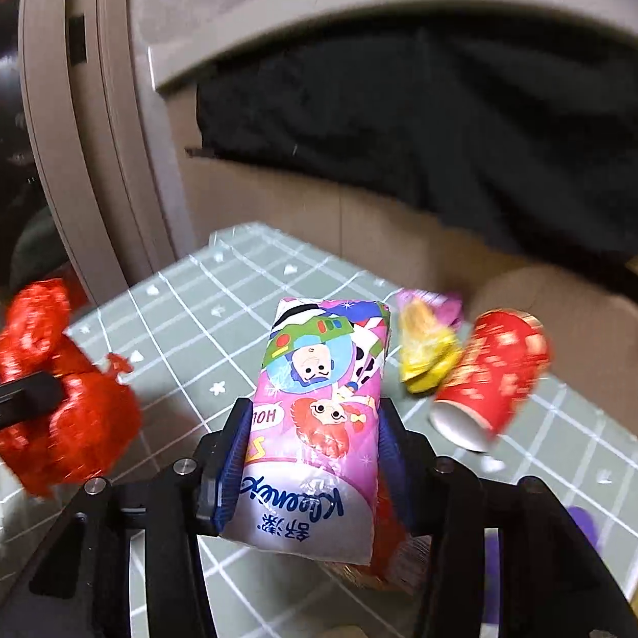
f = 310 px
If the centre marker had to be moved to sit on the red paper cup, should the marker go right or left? Right
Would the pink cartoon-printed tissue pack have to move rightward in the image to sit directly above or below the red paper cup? Yes
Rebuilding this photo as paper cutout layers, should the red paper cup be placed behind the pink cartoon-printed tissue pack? Yes
